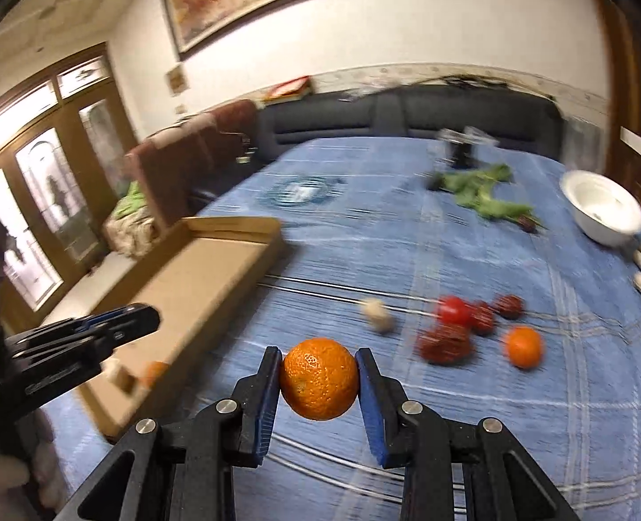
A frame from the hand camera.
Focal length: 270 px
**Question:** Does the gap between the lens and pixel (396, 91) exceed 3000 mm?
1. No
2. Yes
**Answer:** 1.

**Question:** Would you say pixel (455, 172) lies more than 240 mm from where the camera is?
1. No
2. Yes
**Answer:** 2.

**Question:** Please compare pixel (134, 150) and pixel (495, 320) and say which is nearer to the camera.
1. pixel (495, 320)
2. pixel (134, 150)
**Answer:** 1.

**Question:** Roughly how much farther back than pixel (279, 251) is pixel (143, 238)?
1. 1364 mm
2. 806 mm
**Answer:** 1.

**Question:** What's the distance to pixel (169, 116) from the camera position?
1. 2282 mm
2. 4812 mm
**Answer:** 1.

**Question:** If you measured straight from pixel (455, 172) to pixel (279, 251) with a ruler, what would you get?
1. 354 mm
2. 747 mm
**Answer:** 1.

